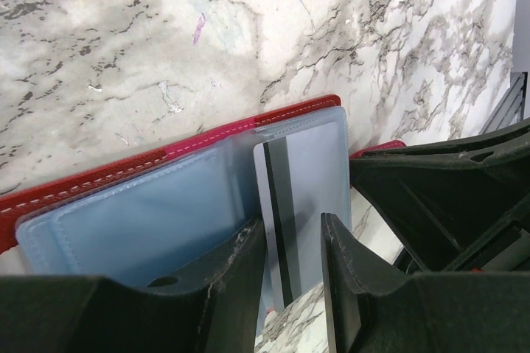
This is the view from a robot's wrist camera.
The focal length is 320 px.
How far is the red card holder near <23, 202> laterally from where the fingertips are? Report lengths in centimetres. 7.2 centimetres to the left
